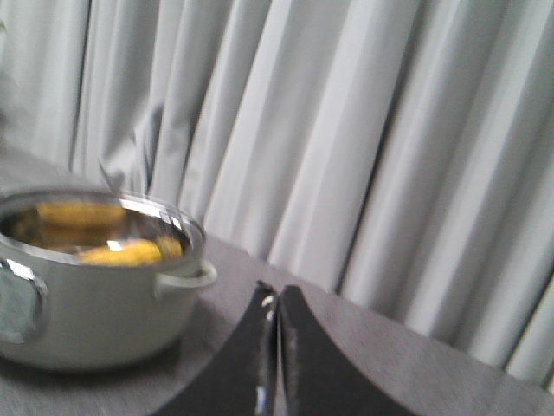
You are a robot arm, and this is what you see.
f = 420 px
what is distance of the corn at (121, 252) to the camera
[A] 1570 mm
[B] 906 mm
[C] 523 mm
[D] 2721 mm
[C] 523 mm
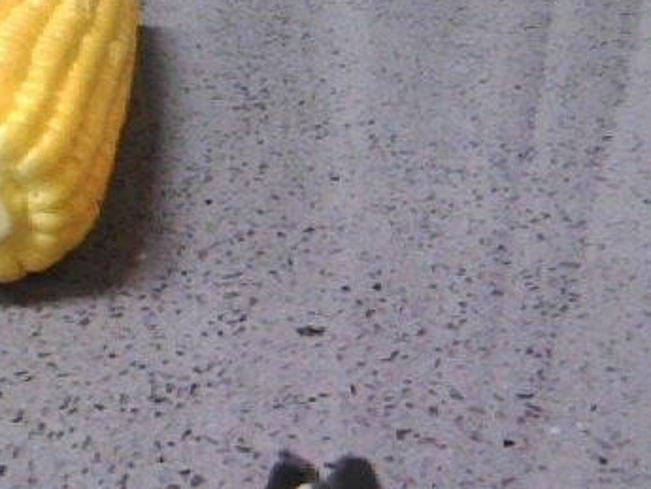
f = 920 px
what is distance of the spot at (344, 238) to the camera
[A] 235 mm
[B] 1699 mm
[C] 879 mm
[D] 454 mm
[A] 235 mm
